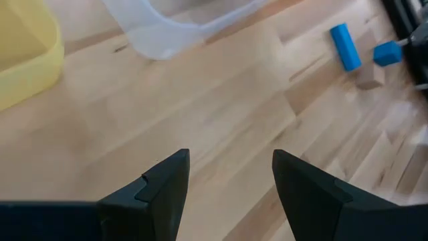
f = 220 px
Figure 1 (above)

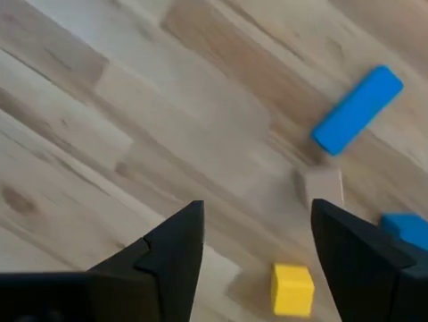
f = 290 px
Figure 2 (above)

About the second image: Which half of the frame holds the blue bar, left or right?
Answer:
right
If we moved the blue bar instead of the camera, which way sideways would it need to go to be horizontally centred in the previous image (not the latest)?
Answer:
left
